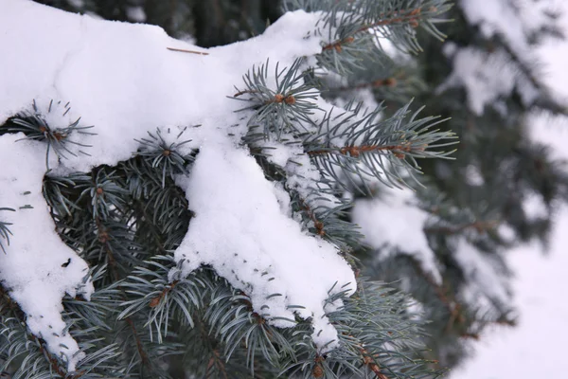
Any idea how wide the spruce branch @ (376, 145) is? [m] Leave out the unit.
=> 0.078
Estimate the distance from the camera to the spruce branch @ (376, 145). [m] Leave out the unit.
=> 0.586
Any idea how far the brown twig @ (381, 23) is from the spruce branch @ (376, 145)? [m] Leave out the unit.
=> 0.161
